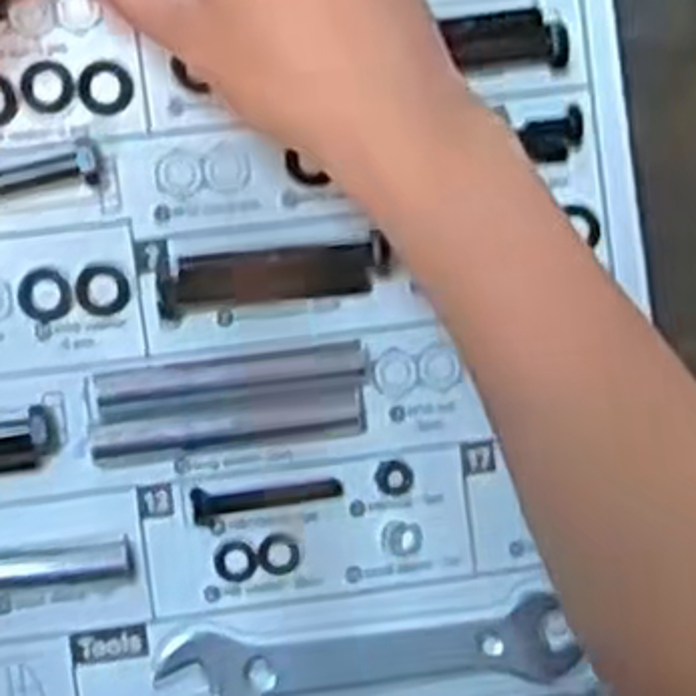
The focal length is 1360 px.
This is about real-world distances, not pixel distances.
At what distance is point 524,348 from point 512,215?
0.130 feet

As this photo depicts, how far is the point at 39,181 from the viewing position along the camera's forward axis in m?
0.483

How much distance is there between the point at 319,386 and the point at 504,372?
0.302 feet

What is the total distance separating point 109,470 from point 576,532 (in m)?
0.167

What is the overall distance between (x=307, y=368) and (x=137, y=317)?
0.064 metres

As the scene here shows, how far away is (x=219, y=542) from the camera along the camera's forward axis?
48.5 centimetres

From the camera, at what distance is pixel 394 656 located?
491 mm

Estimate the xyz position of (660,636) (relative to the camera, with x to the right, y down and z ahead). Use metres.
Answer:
(0.094, 0.087, 0.410)

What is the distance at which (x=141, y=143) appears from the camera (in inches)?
19.19

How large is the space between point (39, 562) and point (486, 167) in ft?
0.680

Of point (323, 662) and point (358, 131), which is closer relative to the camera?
point (358, 131)

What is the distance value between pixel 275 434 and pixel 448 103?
5.53 inches

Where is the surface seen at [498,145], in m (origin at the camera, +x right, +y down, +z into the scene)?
(0.044, -0.060, 0.412)

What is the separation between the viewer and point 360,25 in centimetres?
40.3

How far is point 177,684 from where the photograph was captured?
0.479 meters

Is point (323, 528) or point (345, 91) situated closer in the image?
point (345, 91)

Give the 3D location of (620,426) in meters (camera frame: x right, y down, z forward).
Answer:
(0.082, 0.024, 0.412)

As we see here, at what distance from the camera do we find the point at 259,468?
1.604ft

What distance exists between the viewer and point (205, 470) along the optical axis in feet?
1.592

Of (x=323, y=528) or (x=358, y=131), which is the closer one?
(x=358, y=131)

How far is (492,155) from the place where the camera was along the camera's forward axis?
0.411 meters
